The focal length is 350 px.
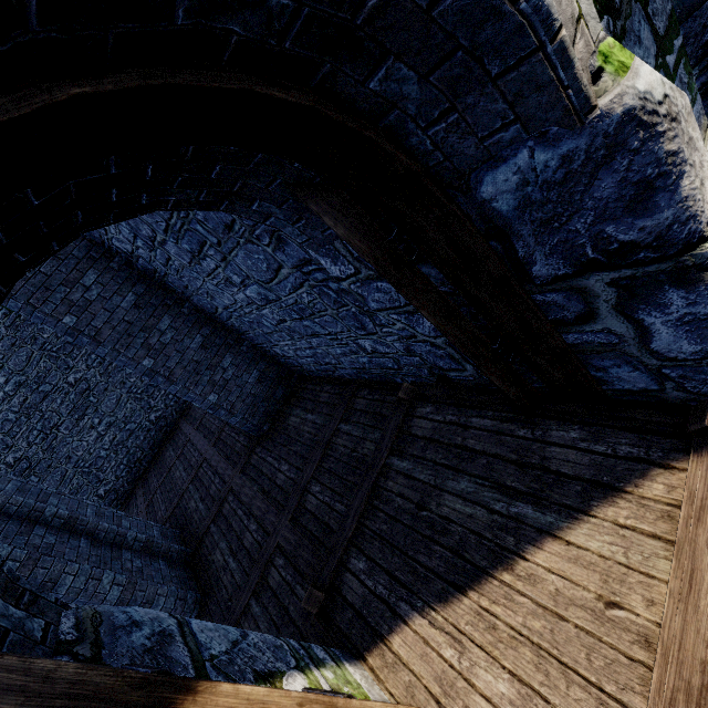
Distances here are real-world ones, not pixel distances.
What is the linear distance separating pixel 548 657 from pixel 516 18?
3.24 m

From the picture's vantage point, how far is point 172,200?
87.4 inches

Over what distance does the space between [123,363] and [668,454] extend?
27.2 ft

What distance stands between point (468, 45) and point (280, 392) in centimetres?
821

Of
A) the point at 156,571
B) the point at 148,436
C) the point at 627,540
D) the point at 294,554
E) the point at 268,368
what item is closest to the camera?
the point at 627,540

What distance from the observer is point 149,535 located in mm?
8078

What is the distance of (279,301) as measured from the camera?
5.02 m

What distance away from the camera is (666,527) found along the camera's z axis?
218 cm

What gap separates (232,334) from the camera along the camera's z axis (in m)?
8.21

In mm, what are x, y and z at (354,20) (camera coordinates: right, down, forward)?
(2, -1050, 1114)

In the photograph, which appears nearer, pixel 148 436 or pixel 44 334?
pixel 44 334

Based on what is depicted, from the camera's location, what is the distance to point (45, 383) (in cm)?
1420

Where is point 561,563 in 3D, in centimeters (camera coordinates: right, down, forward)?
(144, 146, 246)

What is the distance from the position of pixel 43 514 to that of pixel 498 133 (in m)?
8.86

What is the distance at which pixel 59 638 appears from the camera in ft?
5.83

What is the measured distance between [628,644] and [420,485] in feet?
6.27

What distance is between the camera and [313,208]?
83.0 inches

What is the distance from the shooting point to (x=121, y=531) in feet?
23.5

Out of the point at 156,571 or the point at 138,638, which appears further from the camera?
the point at 156,571

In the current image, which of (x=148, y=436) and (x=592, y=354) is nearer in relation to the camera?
(x=592, y=354)

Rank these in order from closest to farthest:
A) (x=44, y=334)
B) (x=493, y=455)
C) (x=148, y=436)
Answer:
(x=493, y=455)
(x=44, y=334)
(x=148, y=436)

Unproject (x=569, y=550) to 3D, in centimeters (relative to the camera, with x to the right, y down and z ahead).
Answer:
(150, 137, 247)

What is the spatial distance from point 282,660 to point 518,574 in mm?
1827
